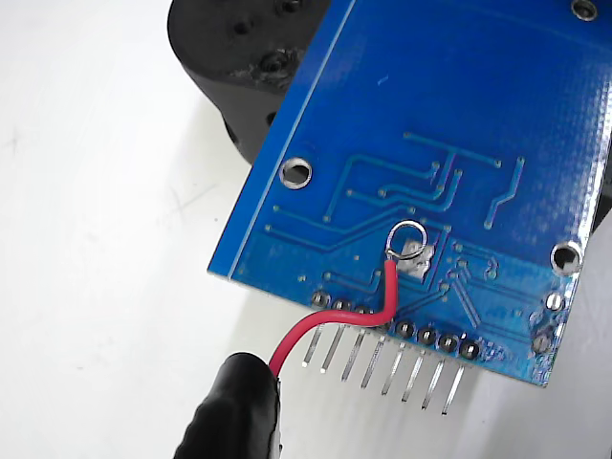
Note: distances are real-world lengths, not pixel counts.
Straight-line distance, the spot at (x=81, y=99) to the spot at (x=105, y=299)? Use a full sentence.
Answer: The spot at (x=81, y=99) and the spot at (x=105, y=299) sit about 9.9 cm from each other.
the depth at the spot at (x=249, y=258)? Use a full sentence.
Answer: The spot at (x=249, y=258) lies at roughly 15.8 cm from the camera.
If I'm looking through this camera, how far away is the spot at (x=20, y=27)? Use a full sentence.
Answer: The z-distance from the camera to the spot at (x=20, y=27) is 31.1 cm.
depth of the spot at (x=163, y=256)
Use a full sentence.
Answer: The spot at (x=163, y=256) has a depth from the camera of 24.9 cm.
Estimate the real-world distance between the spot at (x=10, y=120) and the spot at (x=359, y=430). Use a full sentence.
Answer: Between the spot at (x=10, y=120) and the spot at (x=359, y=430), the distance is 22.1 cm.
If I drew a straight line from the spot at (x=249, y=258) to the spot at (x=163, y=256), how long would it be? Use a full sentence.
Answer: The segment joining the spot at (x=249, y=258) and the spot at (x=163, y=256) has a length of 10.1 cm.
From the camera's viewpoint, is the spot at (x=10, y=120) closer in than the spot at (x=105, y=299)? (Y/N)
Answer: N
